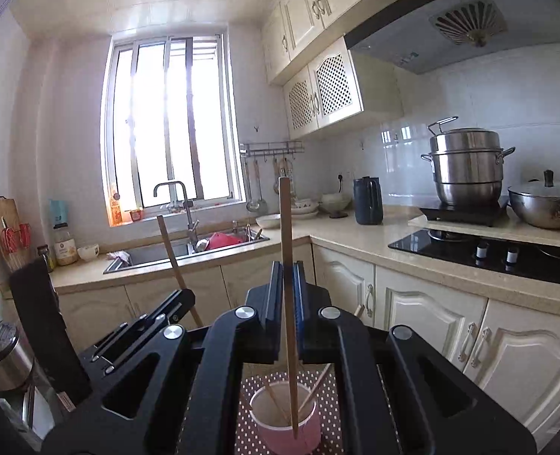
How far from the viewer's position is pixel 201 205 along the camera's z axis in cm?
150.5

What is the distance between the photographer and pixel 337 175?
5.559 feet

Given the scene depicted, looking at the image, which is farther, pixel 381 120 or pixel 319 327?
pixel 381 120

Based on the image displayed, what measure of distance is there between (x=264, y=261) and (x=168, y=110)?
1240 mm

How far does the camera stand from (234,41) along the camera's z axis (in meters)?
1.321

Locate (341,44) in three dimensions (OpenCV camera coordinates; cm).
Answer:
(30.6, -92.5, 86.9)

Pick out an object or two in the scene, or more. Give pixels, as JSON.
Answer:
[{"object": "dotted brown tabletop", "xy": [331, 447]}, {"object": "pink paper cup", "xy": [286, 421]}]

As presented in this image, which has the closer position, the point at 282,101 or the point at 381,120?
the point at 381,120

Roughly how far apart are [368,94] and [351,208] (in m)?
0.835

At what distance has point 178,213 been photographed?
1.355 m

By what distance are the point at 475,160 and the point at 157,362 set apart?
796mm

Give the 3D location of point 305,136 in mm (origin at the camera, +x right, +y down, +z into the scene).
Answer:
(170, -614, 1476)

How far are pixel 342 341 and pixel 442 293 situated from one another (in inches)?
24.06

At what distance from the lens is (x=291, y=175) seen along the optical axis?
1637 millimetres

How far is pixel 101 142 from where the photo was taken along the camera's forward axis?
3.548 feet

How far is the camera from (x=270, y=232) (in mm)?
1243

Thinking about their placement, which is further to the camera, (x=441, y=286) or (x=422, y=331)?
(x=422, y=331)

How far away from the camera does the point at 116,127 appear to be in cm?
120.0
